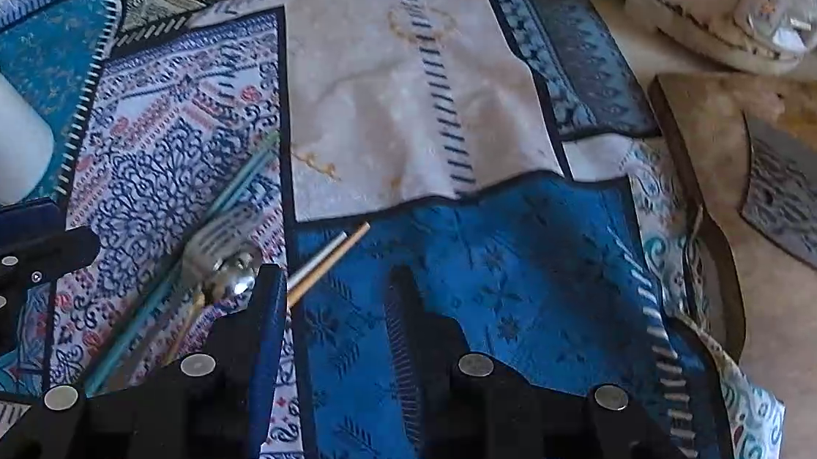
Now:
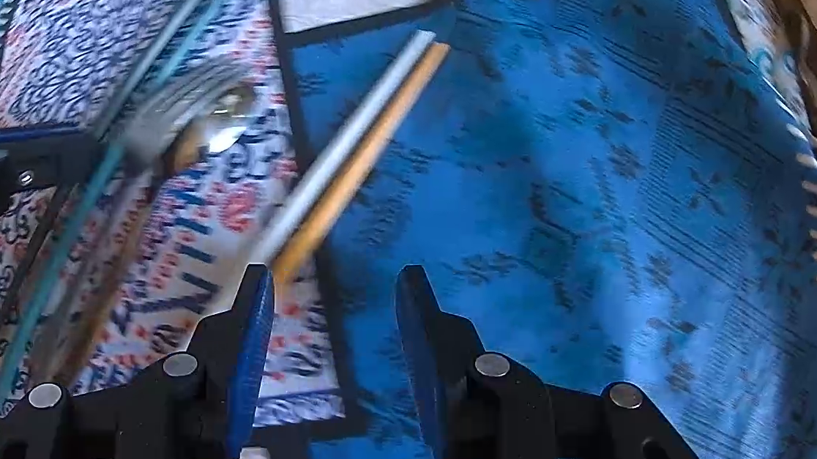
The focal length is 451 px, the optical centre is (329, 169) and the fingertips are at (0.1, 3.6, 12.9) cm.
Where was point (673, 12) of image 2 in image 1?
[566, 222]
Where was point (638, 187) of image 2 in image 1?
[517, 345]
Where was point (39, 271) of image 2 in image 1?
[103, 353]
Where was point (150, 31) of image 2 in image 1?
[198, 197]
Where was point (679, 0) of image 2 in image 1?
[572, 213]
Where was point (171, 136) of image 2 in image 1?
[211, 277]
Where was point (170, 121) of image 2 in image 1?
[210, 262]
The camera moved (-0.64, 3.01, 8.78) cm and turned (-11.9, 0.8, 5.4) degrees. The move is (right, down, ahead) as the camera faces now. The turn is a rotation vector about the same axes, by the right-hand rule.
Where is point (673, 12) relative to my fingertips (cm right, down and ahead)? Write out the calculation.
Match in image 1: (566, 222)
Lens distortion: too large to triangulate
Estimated depth ≈ 12.2 cm
Right of the camera ≈ 12.6 cm
Down from the camera ≈ -5.7 cm
Offset = (right, down, depth) − fingertips = (12.6, -5.7, 12.2) − (0.1, 3.6, 12.9) = (12.5, -9.3, -0.7) cm
Between the fingers? no
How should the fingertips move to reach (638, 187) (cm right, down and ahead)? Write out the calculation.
Match in image 1: (517, 345)
Lens distortion: too large to triangulate
Estimated depth ≈ 12.3 cm
Right of the camera ≈ 10.1 cm
Down from the camera ≈ 0.6 cm
Offset = (right, down, depth) − fingertips = (10.1, 0.6, 12.3) − (0.1, 3.6, 12.9) = (10.0, -3.0, -0.6) cm
Between the fingers? no
